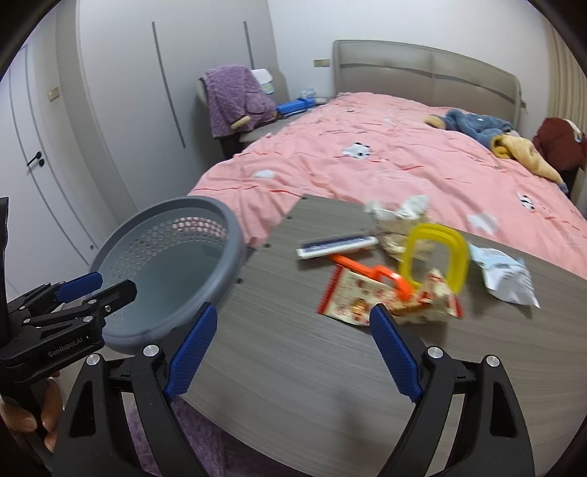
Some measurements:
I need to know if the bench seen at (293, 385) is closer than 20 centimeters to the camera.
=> Yes
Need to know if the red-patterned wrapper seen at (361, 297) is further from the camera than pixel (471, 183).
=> No
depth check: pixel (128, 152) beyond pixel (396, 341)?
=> Yes
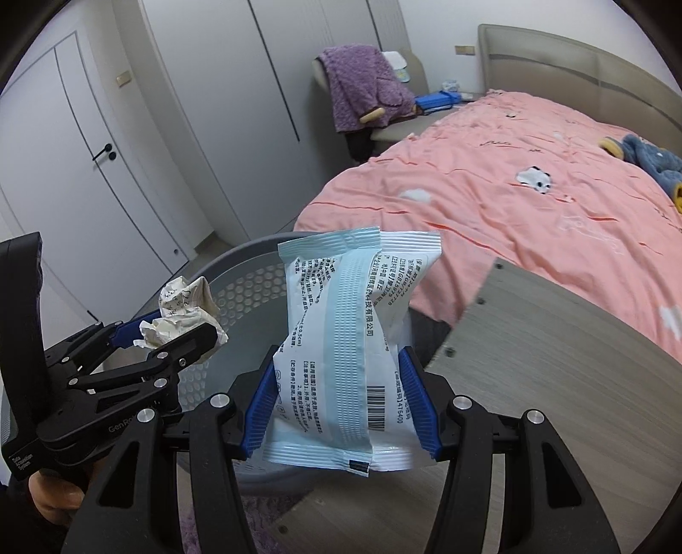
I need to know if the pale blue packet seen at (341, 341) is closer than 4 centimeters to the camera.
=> No
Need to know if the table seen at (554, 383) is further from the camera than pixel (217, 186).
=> No
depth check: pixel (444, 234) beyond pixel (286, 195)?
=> No
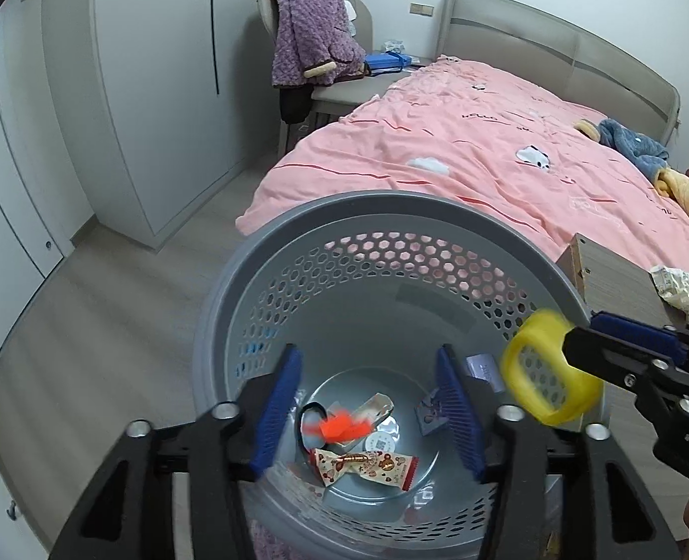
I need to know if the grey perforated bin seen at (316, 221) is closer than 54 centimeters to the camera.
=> Yes
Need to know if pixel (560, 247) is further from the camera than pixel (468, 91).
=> No
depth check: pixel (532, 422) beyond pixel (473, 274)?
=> No
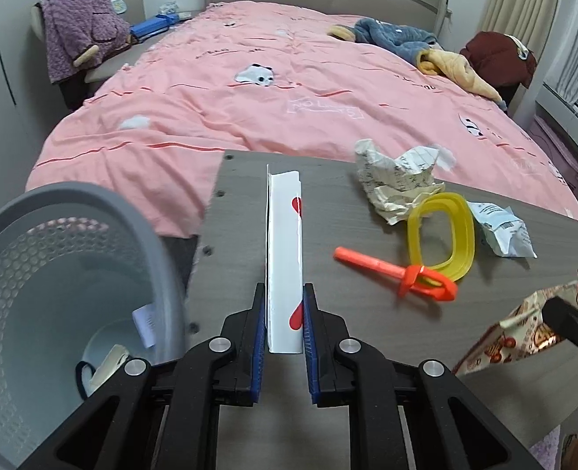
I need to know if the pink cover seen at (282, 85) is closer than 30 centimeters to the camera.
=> No
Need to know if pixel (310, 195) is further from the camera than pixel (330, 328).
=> Yes
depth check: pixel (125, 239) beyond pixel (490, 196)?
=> No
